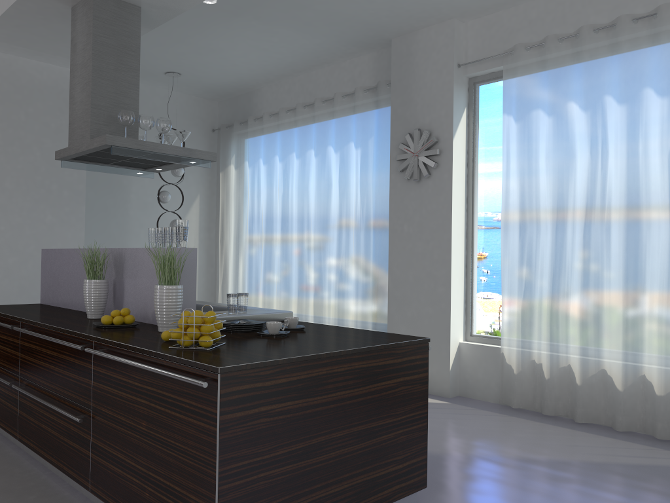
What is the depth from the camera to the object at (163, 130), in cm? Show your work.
Opposite edges: (159, 117), (166, 143)
Physical size across the line of sight ≈ 20.5 cm
Size in pixels = sqrt((166 - 159)^2 + (143 - 117)^2) = 27 px
Focal length ≈ 580 px
Depth = focal length * physical size / size in pixels = 580 * 20.5 / 27 = 440.4 cm
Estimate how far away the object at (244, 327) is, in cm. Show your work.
Opposite edges: (223, 327), (264, 326)
Physical size across the line of sight ≈ 22.6 cm
Size in pixels = sqrt((264 - 223)^2 + (327 - 326)^2) = 41 px
Depth = focal length * physical size / size in pixels = 580 * 22.6 / 41 = 319.7 cm
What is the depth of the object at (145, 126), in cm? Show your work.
Opposite edges: (145, 115), (145, 140)
Physical size across the line of sight ≈ 18.9 cm
Size in pixels = 140 - 115 = 25 px
Depth = focal length * physical size / size in pixels = 580 * 18.9 / 25 = 438.5 cm
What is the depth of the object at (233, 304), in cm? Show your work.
Opposite edges: (232, 293), (232, 313)
Physical size across the line of sight ≈ 12.6 cm
Size in pixels = 313 - 293 = 20 px
Depth = focal length * physical size / size in pixels = 580 * 12.6 / 20 = 365.4 cm
